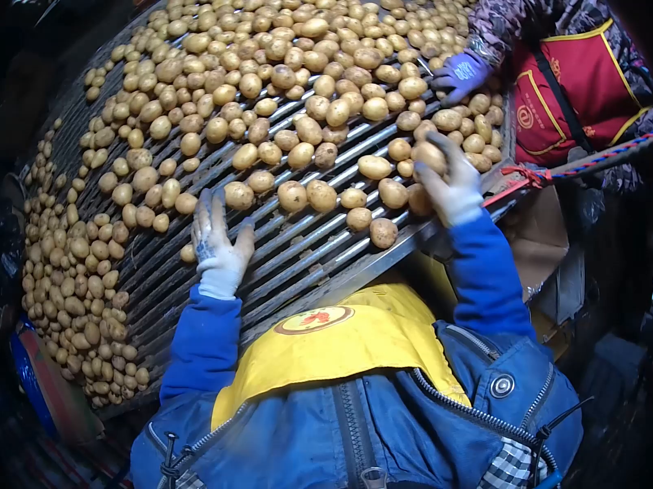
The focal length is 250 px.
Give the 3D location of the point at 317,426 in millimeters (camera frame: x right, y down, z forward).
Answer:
(-4, 117, 131)

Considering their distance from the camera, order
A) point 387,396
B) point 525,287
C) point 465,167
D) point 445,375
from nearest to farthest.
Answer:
1. point 387,396
2. point 445,375
3. point 465,167
4. point 525,287

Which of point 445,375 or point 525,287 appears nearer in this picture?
point 445,375

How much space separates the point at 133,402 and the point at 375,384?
71.9 cm

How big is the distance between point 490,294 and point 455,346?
5.01 inches

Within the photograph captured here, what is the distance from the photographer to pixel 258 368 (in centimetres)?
17.4

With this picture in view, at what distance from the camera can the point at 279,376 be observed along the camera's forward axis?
158 mm

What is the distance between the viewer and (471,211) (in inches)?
11.36

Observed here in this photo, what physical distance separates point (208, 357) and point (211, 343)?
2.2 centimetres

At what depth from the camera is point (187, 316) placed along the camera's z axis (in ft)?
1.034

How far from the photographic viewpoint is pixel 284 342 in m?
0.209

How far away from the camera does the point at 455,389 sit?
15.2cm

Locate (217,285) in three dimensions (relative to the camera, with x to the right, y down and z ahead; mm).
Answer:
(-159, 61, 340)

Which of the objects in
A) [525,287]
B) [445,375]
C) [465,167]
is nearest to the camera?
[445,375]

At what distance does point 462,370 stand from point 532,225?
2.402 ft

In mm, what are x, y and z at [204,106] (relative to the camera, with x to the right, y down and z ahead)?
(-245, -287, 414)

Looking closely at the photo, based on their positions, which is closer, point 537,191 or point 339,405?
point 339,405

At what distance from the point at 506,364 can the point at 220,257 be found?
362 mm

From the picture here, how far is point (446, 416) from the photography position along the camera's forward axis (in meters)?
0.108

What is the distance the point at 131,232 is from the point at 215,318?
1.154 feet

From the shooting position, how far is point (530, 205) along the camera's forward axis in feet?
1.873

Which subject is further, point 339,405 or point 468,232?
point 468,232

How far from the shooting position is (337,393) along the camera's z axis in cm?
15.1
